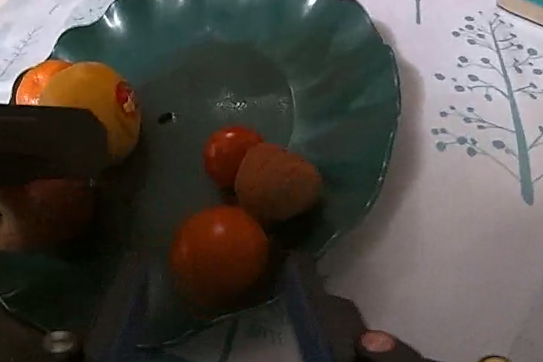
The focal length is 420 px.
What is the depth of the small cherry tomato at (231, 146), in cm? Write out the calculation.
Physical size: about 2.6 cm
Edges: (211, 178), (244, 126)
Apparent size = sqrt((244 - 211)^2 + (178 - 126)^2) = 62 px
Depth = focal length * physical size / apparent size = 420 * 2.6 / 62 = 17.6 cm
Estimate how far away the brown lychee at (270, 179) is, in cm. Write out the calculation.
Physical size: about 3.0 cm
Edges: (244, 158), (308, 210)
Apparent size = sqrt((308 - 244)^2 + (210 - 158)^2) = 82 px
Depth = focal length * physical size / apparent size = 420 * 3.0 / 82 = 15.4 cm
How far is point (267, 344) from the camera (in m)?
0.14
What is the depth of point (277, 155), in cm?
14.9
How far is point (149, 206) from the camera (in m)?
0.19
